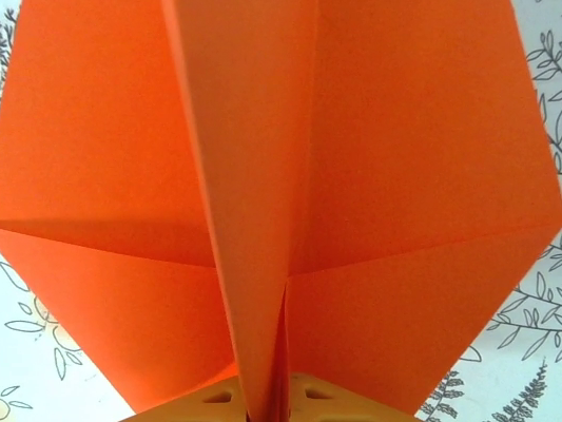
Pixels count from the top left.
| fingertip-to-paper plane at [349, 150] lateral offset | Right: 15 millimeters. |
| fingers-to-paper plane vertical offset, tool frame | Up: 53 millimeters. |
